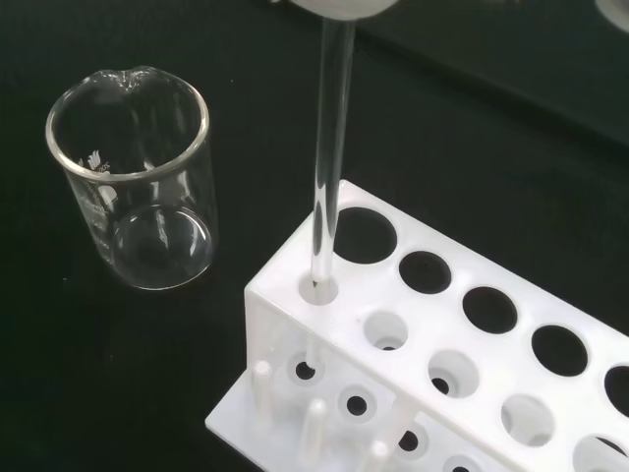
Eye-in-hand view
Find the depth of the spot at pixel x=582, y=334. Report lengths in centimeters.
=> 23.2 centimeters
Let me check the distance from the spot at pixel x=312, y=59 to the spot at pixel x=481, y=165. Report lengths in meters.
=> 0.150 meters
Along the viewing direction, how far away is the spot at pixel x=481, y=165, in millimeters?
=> 400 millimeters
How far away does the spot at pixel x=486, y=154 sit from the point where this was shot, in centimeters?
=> 40.7 centimeters
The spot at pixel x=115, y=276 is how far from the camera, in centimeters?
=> 33.0 centimeters
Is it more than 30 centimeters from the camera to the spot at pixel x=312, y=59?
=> yes
